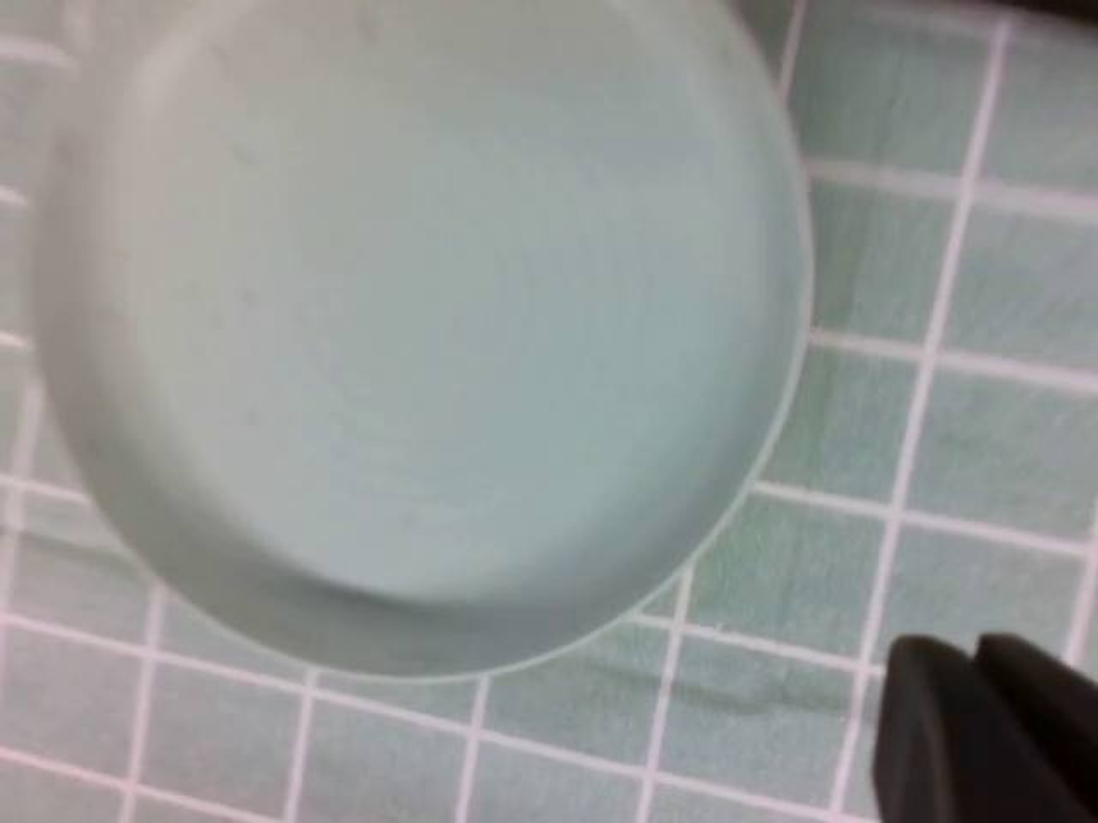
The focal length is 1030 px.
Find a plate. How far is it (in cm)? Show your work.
Pixel: (421, 292)
Endpoints: (36, 339), (803, 339)
Apparent span = 803 − 36 = 767 px
Physical span ≈ 24.0 cm
Distance from the camera = focal length × physical span ÷ apparent span = 1030 × 24.0 ÷ 767 = 32.2 cm
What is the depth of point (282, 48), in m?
0.32
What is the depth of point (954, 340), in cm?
30.6
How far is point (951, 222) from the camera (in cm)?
30.4
